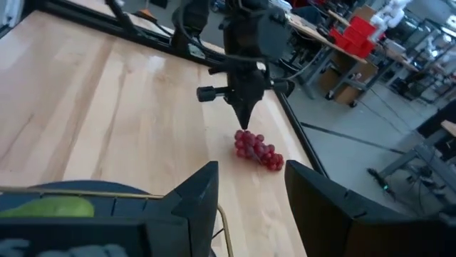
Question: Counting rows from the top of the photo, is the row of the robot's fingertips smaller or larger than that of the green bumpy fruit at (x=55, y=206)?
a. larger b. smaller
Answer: b

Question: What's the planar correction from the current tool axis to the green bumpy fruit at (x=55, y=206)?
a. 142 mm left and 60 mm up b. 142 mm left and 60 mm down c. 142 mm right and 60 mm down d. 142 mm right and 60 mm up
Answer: b

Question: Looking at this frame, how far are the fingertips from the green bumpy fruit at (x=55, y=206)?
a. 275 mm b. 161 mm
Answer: b

